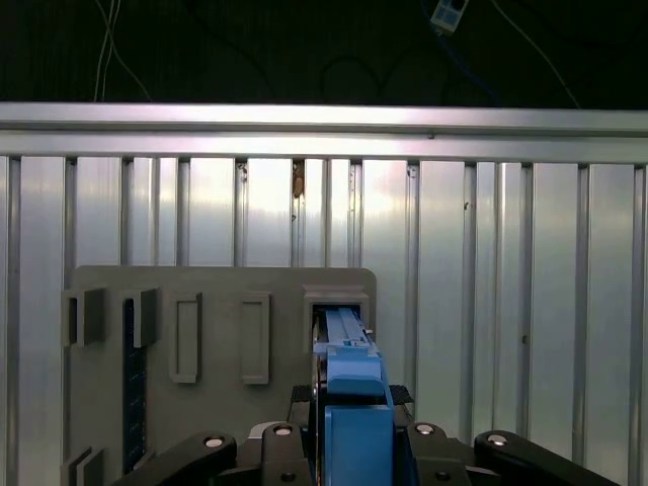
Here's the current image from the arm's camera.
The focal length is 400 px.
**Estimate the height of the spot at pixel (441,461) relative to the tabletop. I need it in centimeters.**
17.6 centimeters

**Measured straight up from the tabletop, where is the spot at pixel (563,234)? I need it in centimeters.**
0.0 centimeters

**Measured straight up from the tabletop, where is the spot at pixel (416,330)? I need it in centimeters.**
0.0 centimeters

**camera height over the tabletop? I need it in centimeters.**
28.0 centimeters

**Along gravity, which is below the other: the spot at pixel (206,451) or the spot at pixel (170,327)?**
the spot at pixel (170,327)

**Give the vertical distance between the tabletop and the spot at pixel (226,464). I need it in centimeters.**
17.0 centimeters

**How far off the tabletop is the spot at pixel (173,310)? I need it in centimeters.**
1.9 centimeters

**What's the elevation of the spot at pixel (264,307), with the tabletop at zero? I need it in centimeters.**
1.9 centimeters

